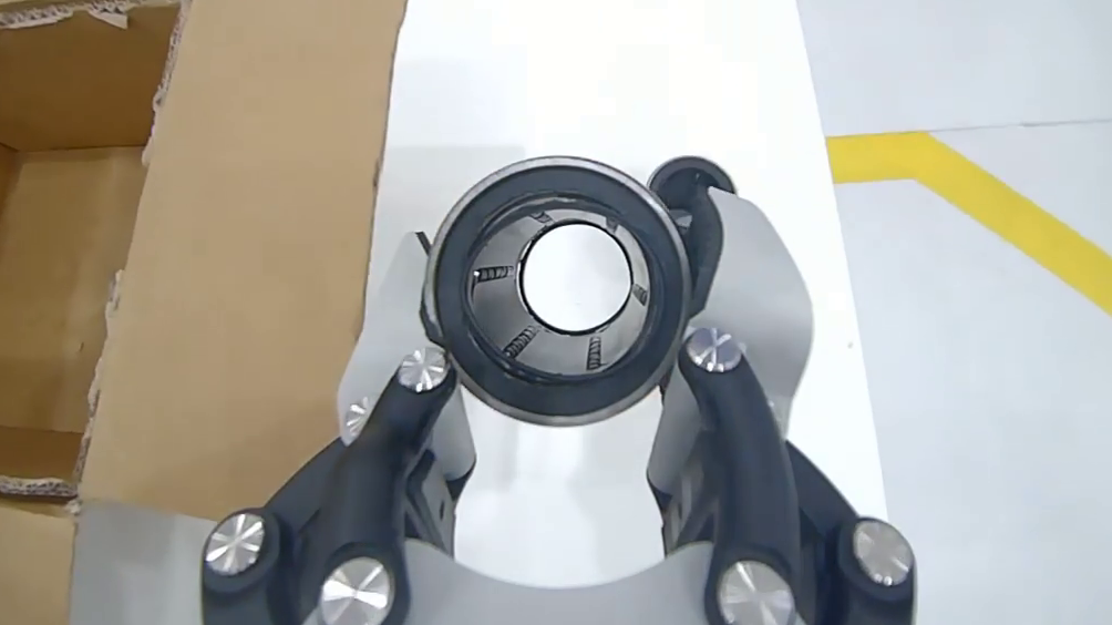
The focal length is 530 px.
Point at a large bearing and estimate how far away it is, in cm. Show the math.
Position in the image: (536, 368)
Opposite edges: (490, 175), (630, 405)
Apparent size = √((630 − 490)² + (405 − 175)²) = 269 px
Real size ≈ 5.2 cm
Depth = focal length × real size / apparent size = 530 × 5.2 / 269 = 10.2 cm
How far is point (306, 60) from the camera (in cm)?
21.4
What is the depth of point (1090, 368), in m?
0.833
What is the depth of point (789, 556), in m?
0.064
